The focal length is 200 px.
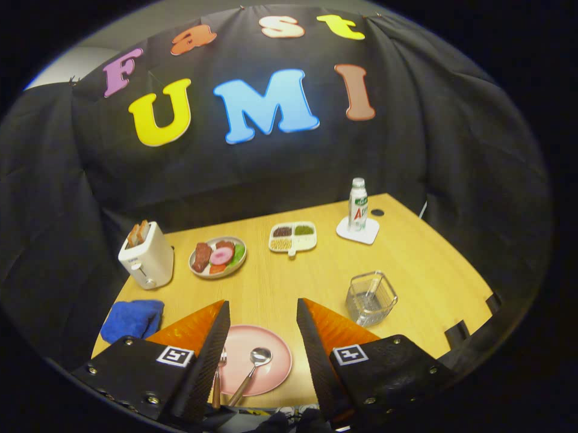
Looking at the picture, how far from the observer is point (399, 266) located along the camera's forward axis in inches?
17.54

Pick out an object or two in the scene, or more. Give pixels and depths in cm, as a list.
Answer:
- worktop [292,282]: 44.3 cm
- plate [270,367]: 24.3 cm

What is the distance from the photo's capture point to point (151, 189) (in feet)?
2.13

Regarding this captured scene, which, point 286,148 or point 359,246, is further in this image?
point 286,148

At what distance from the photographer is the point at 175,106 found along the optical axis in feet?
1.66

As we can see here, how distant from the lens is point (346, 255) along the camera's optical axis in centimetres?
51.5

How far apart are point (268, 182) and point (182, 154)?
0.34 m

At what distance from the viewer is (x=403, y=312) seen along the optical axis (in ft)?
1.05

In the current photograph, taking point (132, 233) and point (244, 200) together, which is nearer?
point (132, 233)

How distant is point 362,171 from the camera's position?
0.75 metres

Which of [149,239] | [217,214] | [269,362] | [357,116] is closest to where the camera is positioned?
[269,362]

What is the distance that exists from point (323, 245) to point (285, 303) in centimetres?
23.6

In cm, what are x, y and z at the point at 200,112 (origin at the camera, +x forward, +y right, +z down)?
(54.1, -29.0, -41.8)

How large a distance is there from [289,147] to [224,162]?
0.24 m

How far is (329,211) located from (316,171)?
0.18 m

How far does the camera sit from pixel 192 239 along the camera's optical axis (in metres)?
0.66

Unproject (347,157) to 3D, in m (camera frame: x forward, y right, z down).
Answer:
(0.710, 0.228, -0.261)

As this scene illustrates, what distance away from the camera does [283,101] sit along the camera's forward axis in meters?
0.57
